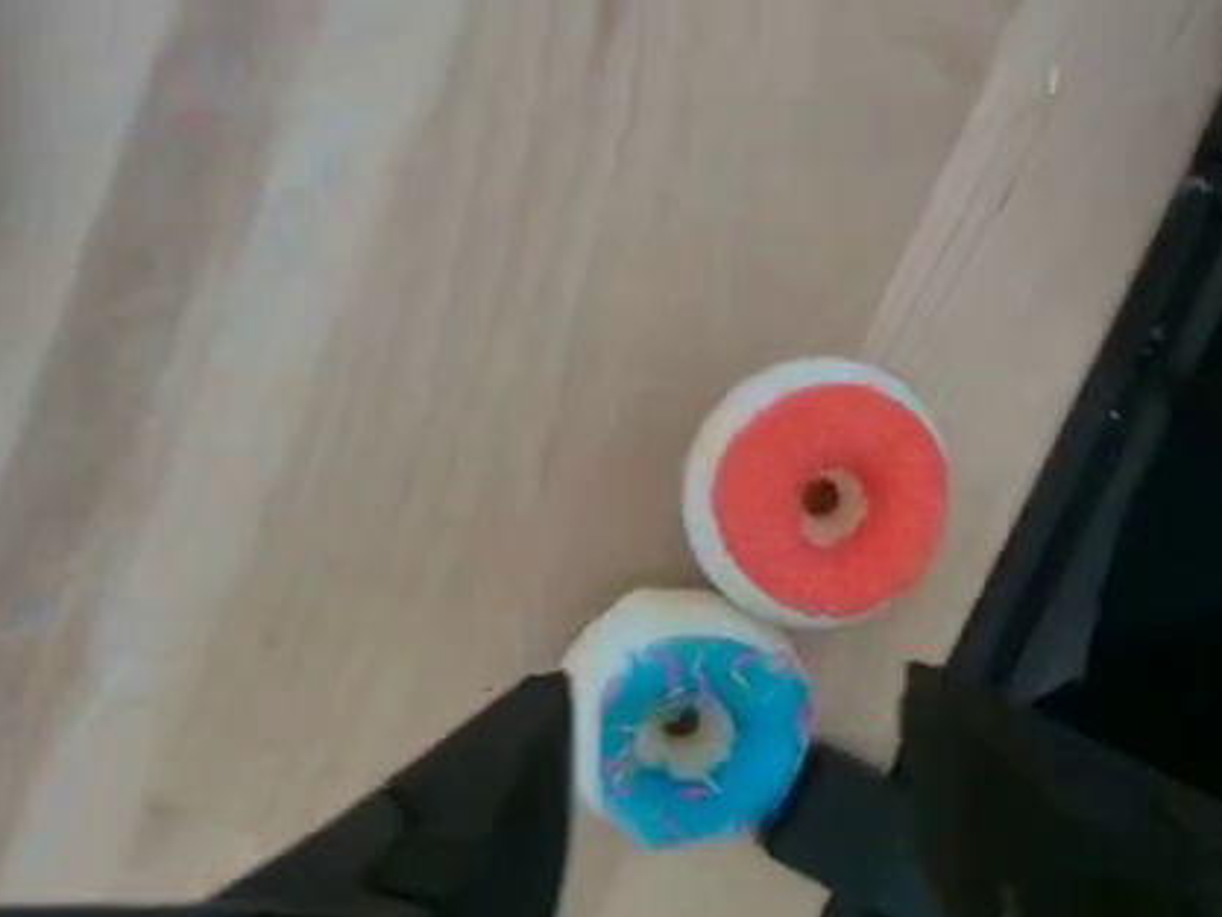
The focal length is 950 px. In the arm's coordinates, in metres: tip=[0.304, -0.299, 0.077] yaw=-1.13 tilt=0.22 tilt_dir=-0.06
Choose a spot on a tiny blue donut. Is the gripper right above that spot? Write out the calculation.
Tiny blue donut: at (687, 681)
Spot straight below the gripper: (650, 559)
Gap right in the picture ≈ 0.004 m
Gap up in the picture ≈ -0.019 m
Picture right, in the arm's axes = (cos(yaw), sin(yaw)) = (cos(-1.13), sin(-1.13)) = (0.427, -0.904)
Picture up, in the arm's axes = (-sin(yaw), cos(yaw)) = (0.904, 0.427)
Move = gap right × picture right + gap up × picture up = 0.004 × (0.427, -0.904) + (-0.019) × (0.904, 0.427) = (-0.015, -0.012) m
Target = tip + move = (0.304, -0.299) + (-0.015, -0.012) = (0.289, -0.311) m
Distance to move = √((-0.015)² + (-0.012)²) = 0.019 m
Lined up (within 0.02 m)? 0.019 < 0.02, so yes
